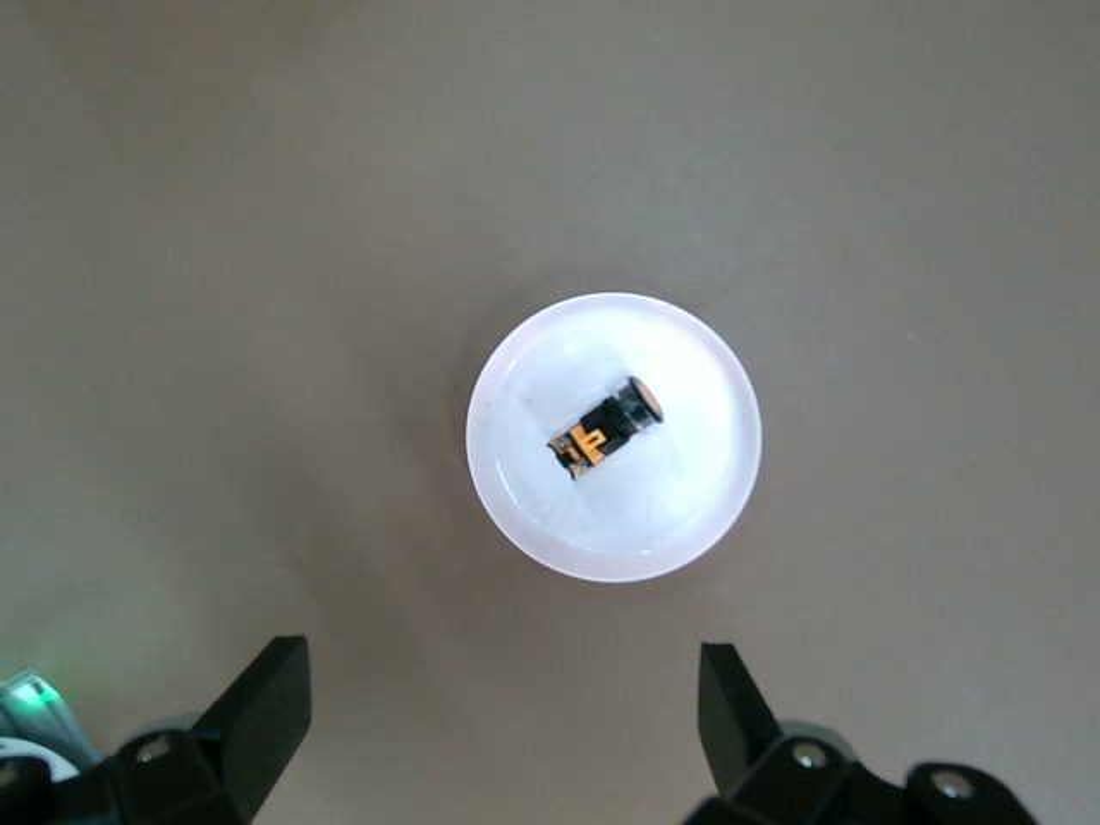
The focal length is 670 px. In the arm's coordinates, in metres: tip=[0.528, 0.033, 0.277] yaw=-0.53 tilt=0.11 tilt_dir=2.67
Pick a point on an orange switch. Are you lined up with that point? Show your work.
Orange switch: pixel (605, 432)
Going straight down, the gripper lands at: (575, 463)
Error right in the image ≈ 0.020 m
Error up in the image ≈ 0.020 m
Image right, in the arm's axes = (cos(yaw), sin(yaw)) = (cos(-0.53), sin(-0.53)) = (0.863, -0.506)
Image up, in the arm's axes = (-sin(yaw), cos(yaw)) = (0.506, 0.863)
Move = error right * image right + error up * image up = 0.020 * (0.863, -0.506) + 0.020 * (0.506, 0.863) = (0.027, 0.007) m
Target = tip + move = (0.528, 0.033) + (0.027, 0.007) = (0.555, 0.040) m
Length of the move = sqrt(0.027^2 + 0.007^2) = 0.028 m
Lined up (within 0.02 m)? 0.028 >= 0.02, so no
